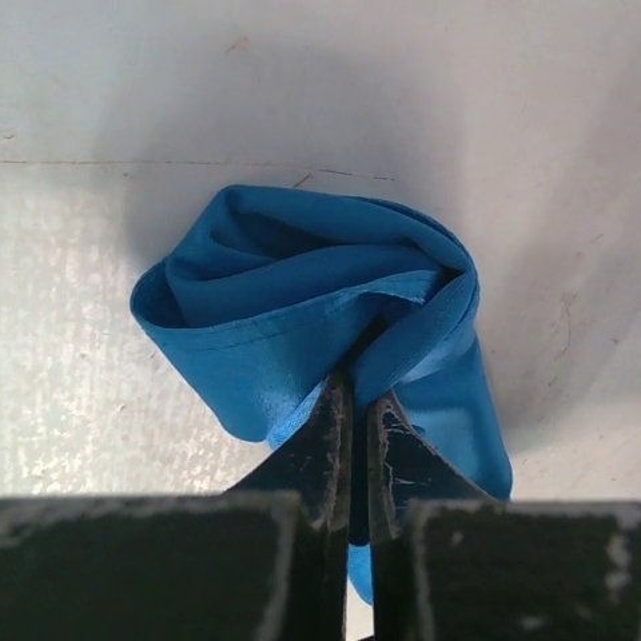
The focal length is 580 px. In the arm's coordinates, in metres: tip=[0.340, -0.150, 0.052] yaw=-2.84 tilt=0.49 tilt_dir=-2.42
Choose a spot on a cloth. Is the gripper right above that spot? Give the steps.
Cloth: pixel (311, 283)
Going straight down, the gripper lands at: (306, 303)
Offset right in the image ≈ -0.011 m
Offset up in the image ≈ 0.037 m
Image right, in the arm's axes = (cos(yaw), sin(yaw)) = (cos(-2.84), sin(-2.84)) = (-0.955, -0.297)
Image up, in the arm's axes = (-sin(yaw), cos(yaw)) = (0.297, -0.955)
Move = offset right * image right + offset up * image up = -0.011 * (-0.955, -0.297) + 0.037 * (0.297, -0.955) = (0.021, -0.032) m
Goal = tip + move = (0.340, -0.150) + (0.021, -0.032) = (0.361, -0.182) m
Distance to move = sqrt(0.021^2 + (-0.032)^2) = 0.038 m
Lined up (within 0.02 m)? 0.038 >= 0.02, so no
